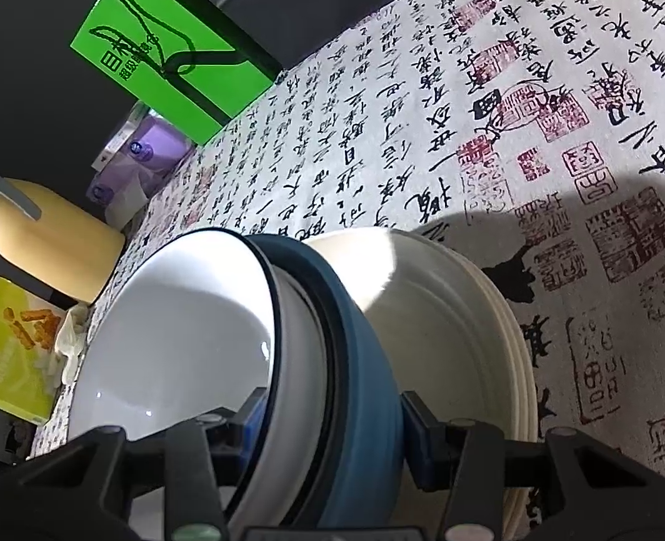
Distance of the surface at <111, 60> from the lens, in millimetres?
574 mm
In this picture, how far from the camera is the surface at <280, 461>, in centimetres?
9.3 cm
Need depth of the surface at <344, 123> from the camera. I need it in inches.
15.0 in
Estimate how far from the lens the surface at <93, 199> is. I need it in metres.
0.799 m
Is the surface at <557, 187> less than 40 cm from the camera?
yes
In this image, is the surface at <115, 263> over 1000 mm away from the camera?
no
